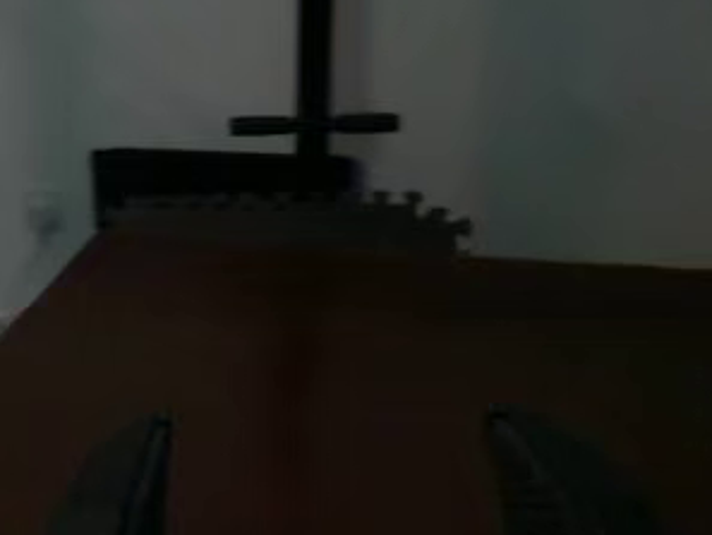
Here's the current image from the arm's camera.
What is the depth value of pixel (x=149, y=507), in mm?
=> In this image, the depth of pixel (x=149, y=507) is roughly 88 millimeters.
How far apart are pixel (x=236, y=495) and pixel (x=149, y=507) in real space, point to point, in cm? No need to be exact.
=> Measured point to point, pixel (x=236, y=495) and pixel (x=149, y=507) are 35 centimeters apart.
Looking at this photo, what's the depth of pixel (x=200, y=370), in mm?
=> Along the camera's viewing axis, pixel (x=200, y=370) is 536 millimeters out.
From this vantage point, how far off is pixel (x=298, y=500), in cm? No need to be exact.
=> Pixel (x=298, y=500) is at a depth of 43 centimeters.
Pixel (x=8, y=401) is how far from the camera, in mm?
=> The estimated depth of pixel (x=8, y=401) from the camera is 489 millimeters.
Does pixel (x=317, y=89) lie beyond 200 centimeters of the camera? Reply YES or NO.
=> NO.
